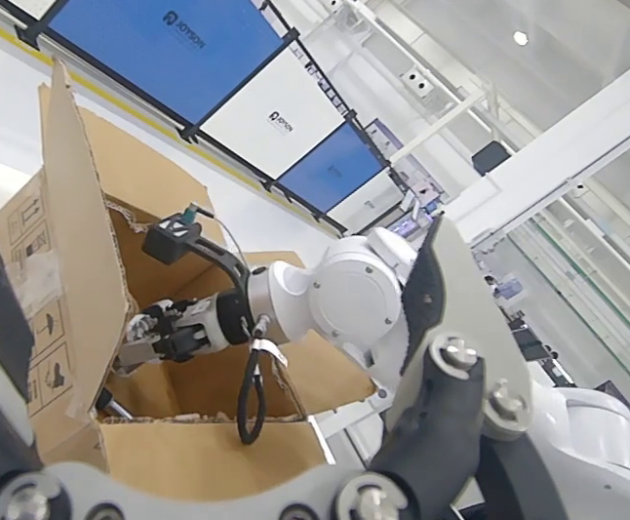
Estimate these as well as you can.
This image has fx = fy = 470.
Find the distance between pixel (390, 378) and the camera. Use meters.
0.421 meters
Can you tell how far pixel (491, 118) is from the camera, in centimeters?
856.9 centimeters
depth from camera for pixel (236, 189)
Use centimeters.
380.4 centimeters
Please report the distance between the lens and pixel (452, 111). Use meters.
8.358 meters
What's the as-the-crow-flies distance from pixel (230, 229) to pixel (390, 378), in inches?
110.3 inches
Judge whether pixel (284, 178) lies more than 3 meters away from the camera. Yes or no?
yes
